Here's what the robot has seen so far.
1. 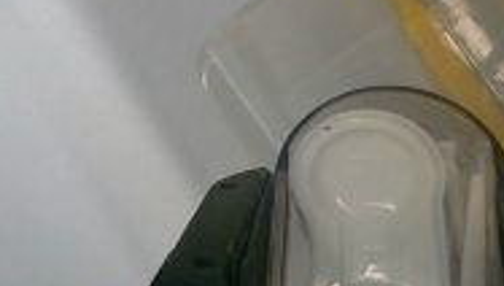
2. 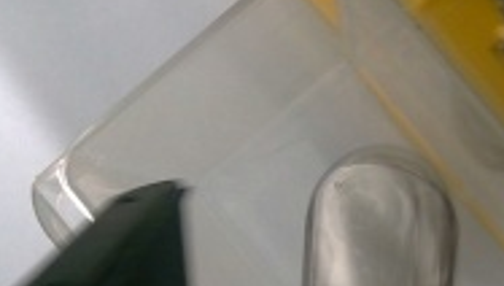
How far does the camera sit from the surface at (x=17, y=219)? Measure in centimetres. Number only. 32.2
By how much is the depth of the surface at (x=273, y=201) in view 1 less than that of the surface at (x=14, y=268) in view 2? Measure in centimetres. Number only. 22.7
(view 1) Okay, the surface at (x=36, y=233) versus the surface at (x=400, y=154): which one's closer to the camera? surface at (x=400, y=154)
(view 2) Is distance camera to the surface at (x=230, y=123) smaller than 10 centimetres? no
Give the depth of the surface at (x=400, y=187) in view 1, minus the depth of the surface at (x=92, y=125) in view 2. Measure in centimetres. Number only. -24.4
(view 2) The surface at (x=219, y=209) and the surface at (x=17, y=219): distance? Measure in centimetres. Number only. 10.5
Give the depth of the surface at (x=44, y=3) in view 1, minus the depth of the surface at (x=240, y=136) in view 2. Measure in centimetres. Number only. 4.7
